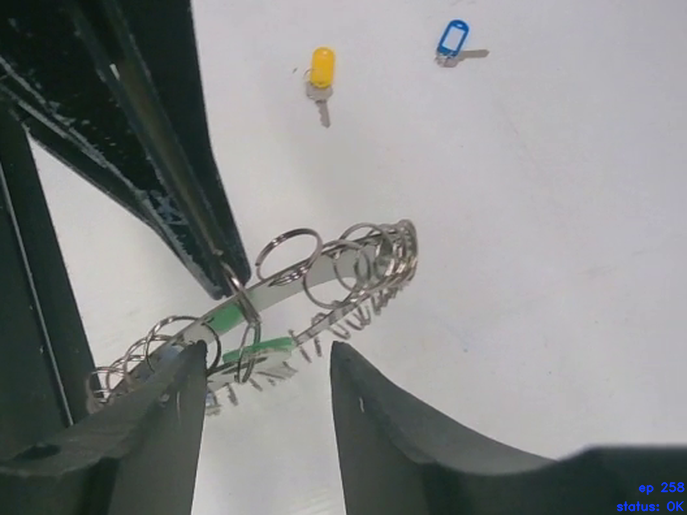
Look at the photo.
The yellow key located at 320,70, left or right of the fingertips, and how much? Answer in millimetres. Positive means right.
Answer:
49
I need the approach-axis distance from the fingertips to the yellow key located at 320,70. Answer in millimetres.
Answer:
404
